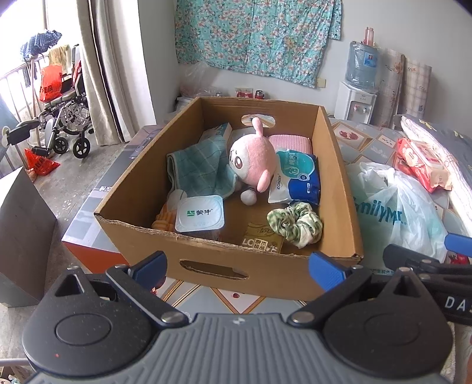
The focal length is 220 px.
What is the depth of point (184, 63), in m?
1.60
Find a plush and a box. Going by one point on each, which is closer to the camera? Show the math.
Plush: at (253, 160), depth ≈ 34.1 cm
Box: at (126, 212), depth ≈ 26.6 cm
Comparison: 26.6 < 34.1
Closer: box
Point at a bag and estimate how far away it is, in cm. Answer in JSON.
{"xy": [395, 209], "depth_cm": 25.4}
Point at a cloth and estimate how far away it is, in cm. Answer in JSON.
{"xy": [297, 223], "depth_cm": 30.2}
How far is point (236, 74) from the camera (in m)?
1.68
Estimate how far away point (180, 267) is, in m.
0.25
